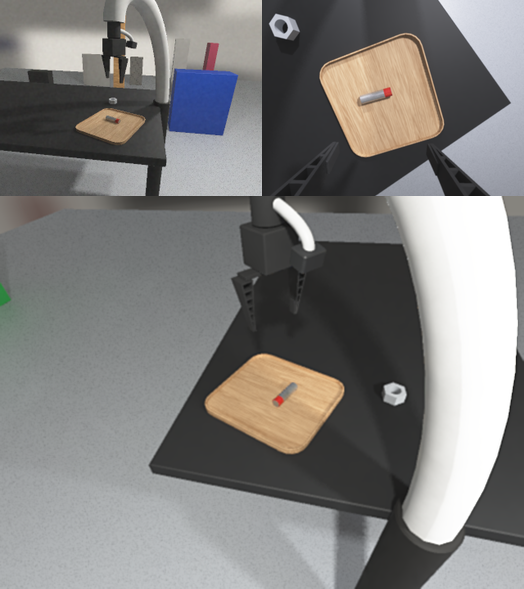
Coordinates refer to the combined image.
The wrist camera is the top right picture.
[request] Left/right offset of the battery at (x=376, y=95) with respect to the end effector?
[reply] 0.015 m left.
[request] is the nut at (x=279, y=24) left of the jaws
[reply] Yes.
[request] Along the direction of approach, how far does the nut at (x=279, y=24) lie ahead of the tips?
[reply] 0.181 m.
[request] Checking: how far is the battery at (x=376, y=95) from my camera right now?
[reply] 0.282 m.
